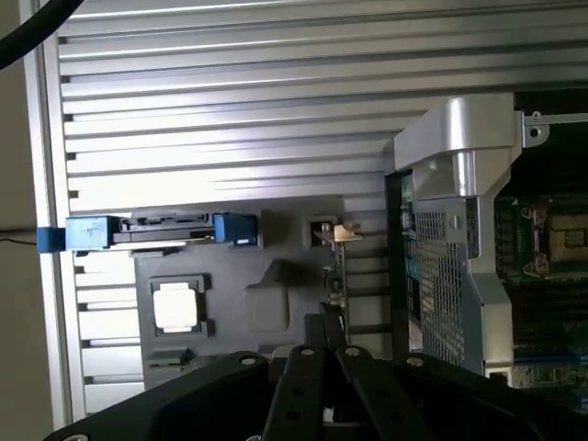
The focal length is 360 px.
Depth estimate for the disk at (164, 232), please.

It's 8.6 inches away.

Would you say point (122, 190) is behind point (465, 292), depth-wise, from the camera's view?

yes

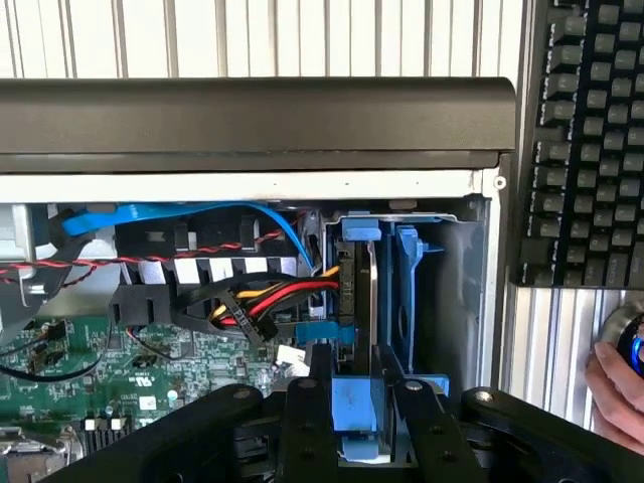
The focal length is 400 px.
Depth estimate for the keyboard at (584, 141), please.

It's 11.6 inches away.

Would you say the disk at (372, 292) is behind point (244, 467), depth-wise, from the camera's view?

yes

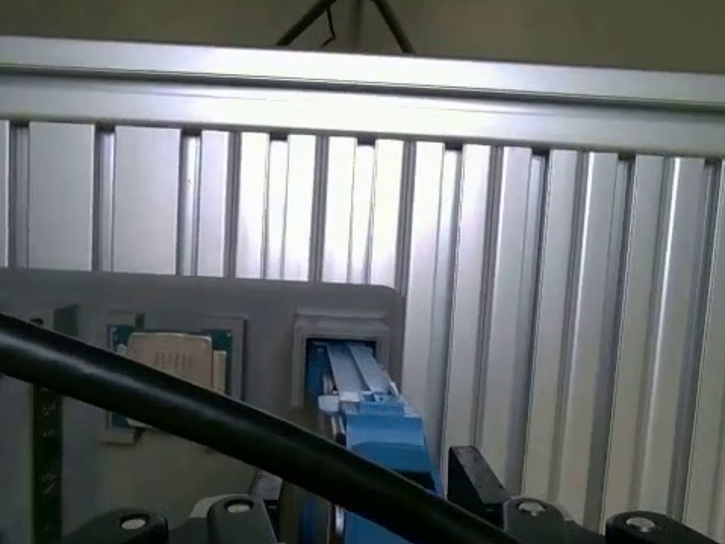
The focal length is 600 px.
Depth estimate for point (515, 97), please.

It's 11.2 inches away.

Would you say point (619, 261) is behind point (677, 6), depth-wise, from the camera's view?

no

